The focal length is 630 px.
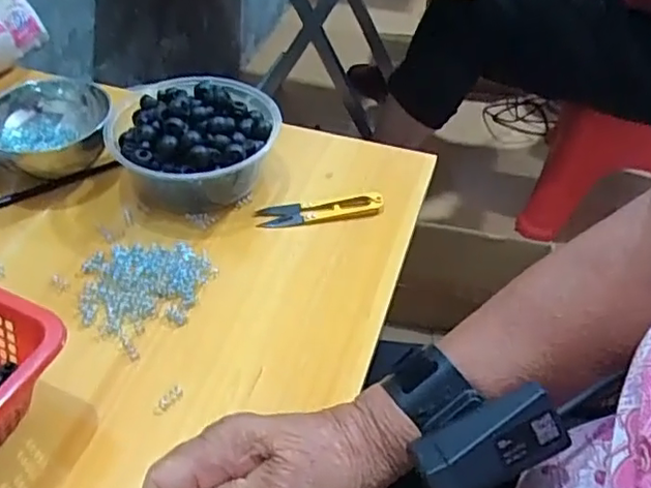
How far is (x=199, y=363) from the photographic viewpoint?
16.55 inches

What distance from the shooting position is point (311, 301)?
1.520ft

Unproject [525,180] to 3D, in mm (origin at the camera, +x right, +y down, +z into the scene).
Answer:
(431, -137, 1365)

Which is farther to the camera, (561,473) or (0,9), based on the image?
(0,9)

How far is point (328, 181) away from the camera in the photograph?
0.553 m

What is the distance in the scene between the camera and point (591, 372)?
32.1 centimetres

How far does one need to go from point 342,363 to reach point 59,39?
2.518 feet

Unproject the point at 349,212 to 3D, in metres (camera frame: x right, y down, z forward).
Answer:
(0.020, -0.026, 0.526)

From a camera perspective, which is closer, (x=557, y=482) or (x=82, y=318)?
(x=557, y=482)

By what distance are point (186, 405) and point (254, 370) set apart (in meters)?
0.049

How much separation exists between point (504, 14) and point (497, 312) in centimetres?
76.2

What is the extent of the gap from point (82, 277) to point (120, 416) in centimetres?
12.2

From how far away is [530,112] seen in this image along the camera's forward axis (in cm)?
145.1

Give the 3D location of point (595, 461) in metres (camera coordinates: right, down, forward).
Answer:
(0.127, 0.103, 0.299)

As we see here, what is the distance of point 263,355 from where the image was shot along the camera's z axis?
0.427m

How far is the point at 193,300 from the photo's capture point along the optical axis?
1.498 feet

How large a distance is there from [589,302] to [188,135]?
1.040ft

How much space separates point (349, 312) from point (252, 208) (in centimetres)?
13.4

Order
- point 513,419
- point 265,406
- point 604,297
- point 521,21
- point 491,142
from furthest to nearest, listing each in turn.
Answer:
1. point 491,142
2. point 521,21
3. point 265,406
4. point 604,297
5. point 513,419

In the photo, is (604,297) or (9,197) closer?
(604,297)

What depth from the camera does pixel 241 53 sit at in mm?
1554

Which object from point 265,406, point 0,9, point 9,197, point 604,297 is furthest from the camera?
point 0,9

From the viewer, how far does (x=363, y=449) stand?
0.311m
